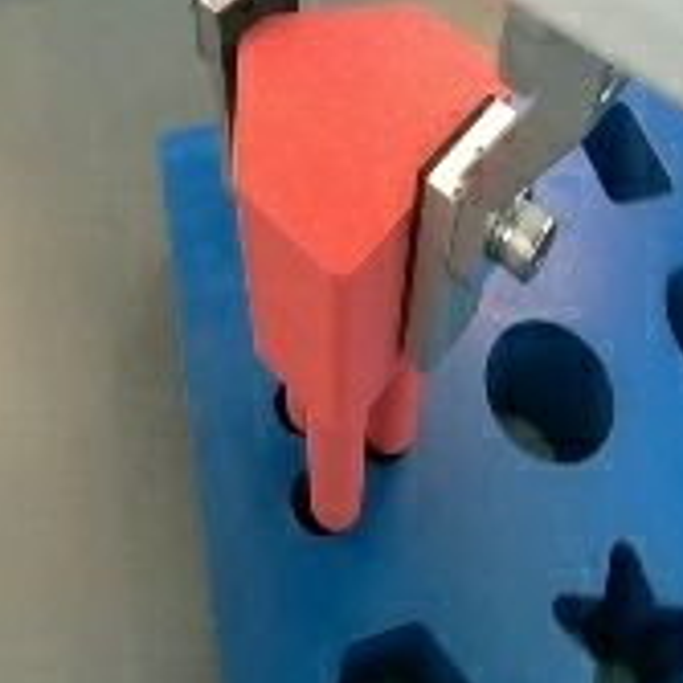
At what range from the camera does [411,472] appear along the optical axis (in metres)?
0.200

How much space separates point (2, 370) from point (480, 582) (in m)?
0.206

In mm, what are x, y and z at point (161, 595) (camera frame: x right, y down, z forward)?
(-66, 69, 227)

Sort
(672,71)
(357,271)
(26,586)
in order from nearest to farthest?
1. (672,71)
2. (357,271)
3. (26,586)

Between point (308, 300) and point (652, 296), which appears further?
point (652, 296)

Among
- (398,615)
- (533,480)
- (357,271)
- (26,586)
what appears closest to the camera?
(357,271)

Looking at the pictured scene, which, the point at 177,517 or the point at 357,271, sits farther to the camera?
the point at 177,517

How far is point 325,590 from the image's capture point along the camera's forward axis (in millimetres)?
182

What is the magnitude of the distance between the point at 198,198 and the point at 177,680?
13.3cm

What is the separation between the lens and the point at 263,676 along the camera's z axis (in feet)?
0.558

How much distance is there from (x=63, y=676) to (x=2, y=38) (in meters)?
0.279

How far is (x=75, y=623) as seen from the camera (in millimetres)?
221

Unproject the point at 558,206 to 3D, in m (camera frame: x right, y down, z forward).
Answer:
(0.083, -0.039, 0.252)

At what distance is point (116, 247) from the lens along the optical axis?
0.296m

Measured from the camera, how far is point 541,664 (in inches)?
6.95

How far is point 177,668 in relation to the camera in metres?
0.216

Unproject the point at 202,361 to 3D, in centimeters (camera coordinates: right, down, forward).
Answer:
(-4.7, 0.5, 21.3)

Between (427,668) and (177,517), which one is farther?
(177,517)

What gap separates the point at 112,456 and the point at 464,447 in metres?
0.139

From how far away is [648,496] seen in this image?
200 mm

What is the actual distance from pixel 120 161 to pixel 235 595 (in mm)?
204

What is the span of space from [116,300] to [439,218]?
0.208m

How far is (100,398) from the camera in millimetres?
261
